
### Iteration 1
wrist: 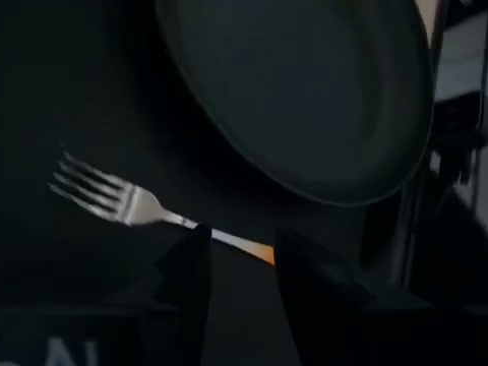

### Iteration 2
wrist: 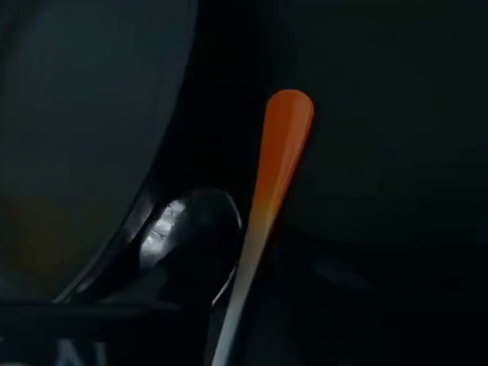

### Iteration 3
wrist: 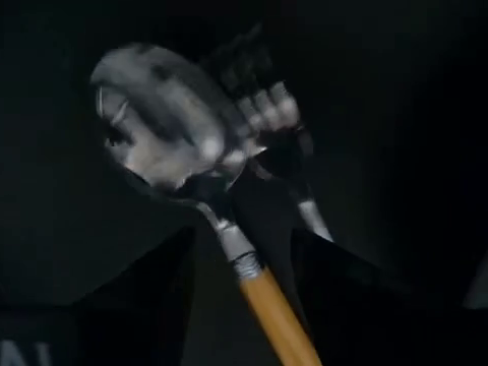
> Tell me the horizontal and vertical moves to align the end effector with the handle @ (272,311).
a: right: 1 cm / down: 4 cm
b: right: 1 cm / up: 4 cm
a
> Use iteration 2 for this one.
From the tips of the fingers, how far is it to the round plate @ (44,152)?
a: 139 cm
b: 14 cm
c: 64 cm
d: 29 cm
b
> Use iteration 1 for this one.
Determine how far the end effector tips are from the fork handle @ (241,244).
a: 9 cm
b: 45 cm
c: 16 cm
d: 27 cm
a
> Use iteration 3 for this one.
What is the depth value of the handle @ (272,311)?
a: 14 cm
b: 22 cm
a
